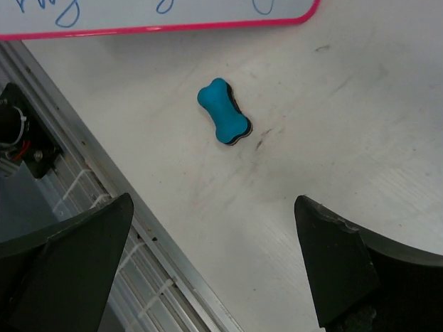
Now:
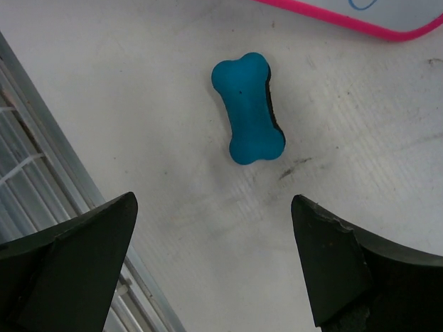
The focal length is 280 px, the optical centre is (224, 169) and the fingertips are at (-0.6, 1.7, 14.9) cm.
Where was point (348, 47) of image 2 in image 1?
[270, 53]
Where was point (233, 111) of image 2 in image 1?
[213, 112]
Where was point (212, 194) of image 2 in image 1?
[216, 176]
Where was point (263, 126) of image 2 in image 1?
[232, 114]
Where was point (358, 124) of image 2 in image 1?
[291, 98]
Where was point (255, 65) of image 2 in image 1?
[219, 84]
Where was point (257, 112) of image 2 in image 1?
[226, 108]
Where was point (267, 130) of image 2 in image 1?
[235, 116]
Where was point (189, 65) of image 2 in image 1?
[187, 102]
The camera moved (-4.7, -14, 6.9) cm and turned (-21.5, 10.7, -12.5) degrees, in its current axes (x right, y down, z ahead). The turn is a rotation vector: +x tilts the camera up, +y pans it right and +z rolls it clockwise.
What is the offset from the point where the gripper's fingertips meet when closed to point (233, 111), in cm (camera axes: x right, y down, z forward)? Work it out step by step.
In image 1: (213, 112)
Lens distortion: small
Without the rotation = (213, 112) rotated by (21.5, -10.7, 12.5) degrees = (181, -23)
Shift in y = -23 - 111 = -134 px
Pixels from centre = -23 - 169 = -192 px
Depth = (focal length · move down - pixels from centre · move ahead) / shift = (280 · (-14) - (-192) · 6.9) / (-134) = (-3920 - (-1324.8)) / (-134) = -2595.2 / (-134) = 19.4 cm
Right of the camera = (x - centre x) · depth / focal length = (233 - 224) · 19.4 / 280 = 0.6 cm
Down from the camera = (y - centre y) · depth / focal length = (111 - 169) · 19.4 / 280 = -4.0 cm
From the fingertips = (right, down, depth) - fingertips = (0.6, -4.0, 19.4) - (-0.6, 1.7, 14.9) = (1.2, -5.7, 4.5) cm
Would closing now pinch that exact spot? no
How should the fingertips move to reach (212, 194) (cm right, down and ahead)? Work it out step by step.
In image 1: (216, 176)
Lens distortion: small
Without the rotation = (216, 176) rotated by (21.5, -10.7, 12.5) degrees = (171, 58)
Shift in y = 58 - 194 = -136 px
Pixels from centre = 58 - 169 = -111 px
Depth = (focal length · move down - pixels from centre · move ahead) / shift = (280 · (-14) - (-111) · 6.9) / (-136) = (-3920 - (-765.9)) / (-136) = -3154.1 / (-136) = 23.2 cm
Right of the camera = (x - centre x) · depth / focal length = (212 - 224) · 23.2 / 280 = -1.0 cm
Down from the camera = (y - centre y) · depth / focal length = (194 - 169) · 23.2 / 280 = 2.1 cm
From the fingertips = (right, down, depth) - fingertips = (-1.0, 2.1, 23.2) - (-0.6, 1.7, 14.9) = (-0.4, 0.4, 8.3) cm
Would closing now pinch that exact spot? no
